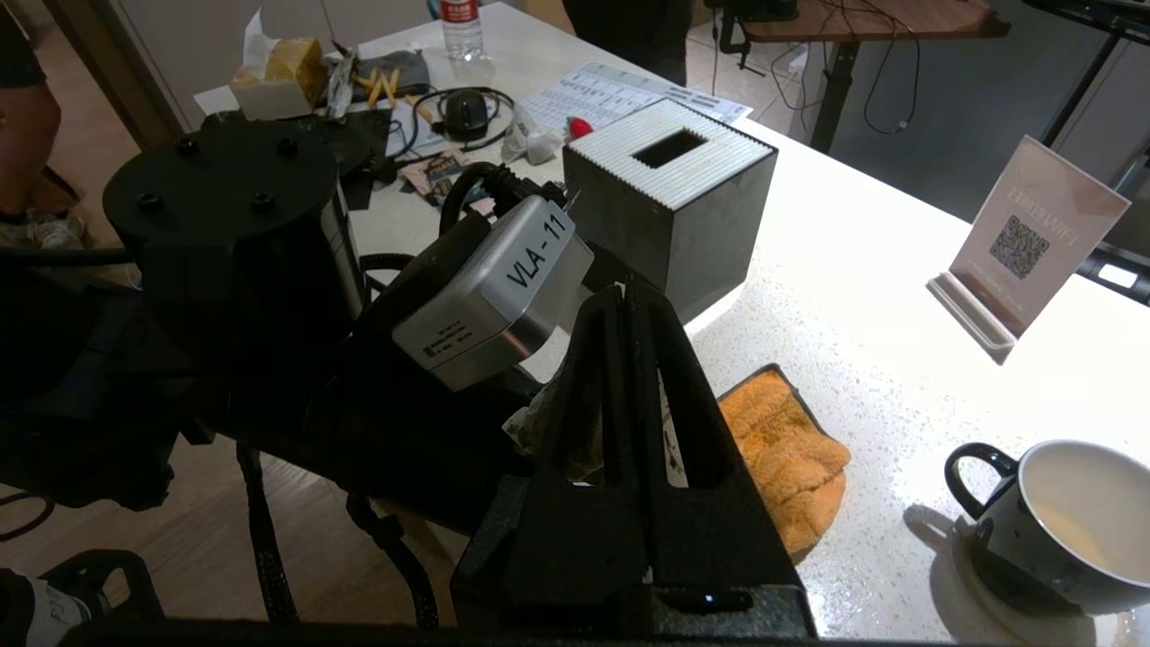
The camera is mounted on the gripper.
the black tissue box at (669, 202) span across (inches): 7.5
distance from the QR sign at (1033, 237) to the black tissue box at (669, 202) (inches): 12.9
